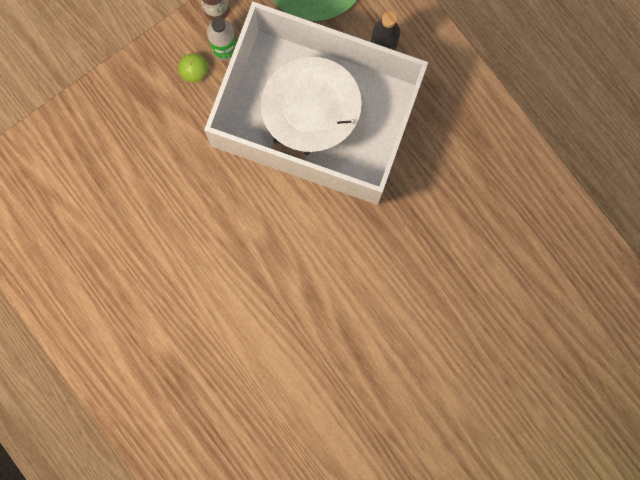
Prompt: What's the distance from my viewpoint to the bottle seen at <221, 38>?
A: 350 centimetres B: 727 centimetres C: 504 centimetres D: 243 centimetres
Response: D

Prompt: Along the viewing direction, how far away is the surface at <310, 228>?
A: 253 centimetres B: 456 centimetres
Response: A

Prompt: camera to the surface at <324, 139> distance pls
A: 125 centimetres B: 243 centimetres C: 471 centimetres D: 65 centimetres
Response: B

